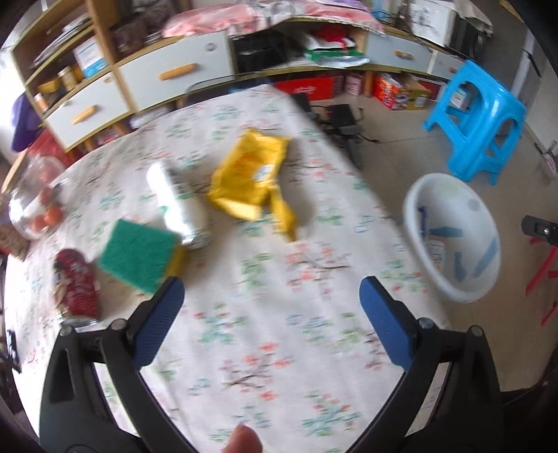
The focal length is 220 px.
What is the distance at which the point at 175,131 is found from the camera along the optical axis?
298mm

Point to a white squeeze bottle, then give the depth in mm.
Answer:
[178,206], 186 mm

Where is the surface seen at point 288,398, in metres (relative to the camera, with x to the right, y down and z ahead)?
(0.015, 0.146, 0.129)

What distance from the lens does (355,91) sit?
2.905 feet

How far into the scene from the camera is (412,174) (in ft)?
2.110

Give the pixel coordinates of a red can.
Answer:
(75, 284)

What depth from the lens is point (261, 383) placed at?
0.451 feet

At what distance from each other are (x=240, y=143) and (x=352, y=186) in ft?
0.461

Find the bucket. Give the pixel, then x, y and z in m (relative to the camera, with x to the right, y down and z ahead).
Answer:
(419,195), at (0.195, -0.031, 0.233)

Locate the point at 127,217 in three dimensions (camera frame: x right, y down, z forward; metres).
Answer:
(-0.180, -0.002, 0.225)

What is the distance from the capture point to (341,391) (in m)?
0.127

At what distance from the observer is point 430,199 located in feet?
0.927

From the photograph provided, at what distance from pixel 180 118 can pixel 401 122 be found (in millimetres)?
954

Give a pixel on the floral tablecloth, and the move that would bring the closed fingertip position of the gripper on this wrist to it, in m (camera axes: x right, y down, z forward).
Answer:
[251, 348], offset (-0.016, 0.073, 0.023)

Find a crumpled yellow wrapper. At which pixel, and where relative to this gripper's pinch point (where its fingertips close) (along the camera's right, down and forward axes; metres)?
(249, 178), offset (-0.022, -0.079, 0.097)

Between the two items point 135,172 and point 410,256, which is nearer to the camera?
point 410,256

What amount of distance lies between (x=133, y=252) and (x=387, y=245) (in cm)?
24.6

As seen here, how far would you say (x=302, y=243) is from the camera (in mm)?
199

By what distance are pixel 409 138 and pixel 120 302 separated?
1047 mm

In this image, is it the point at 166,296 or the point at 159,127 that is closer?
the point at 166,296

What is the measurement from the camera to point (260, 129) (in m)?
0.283

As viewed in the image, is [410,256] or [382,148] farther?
[382,148]
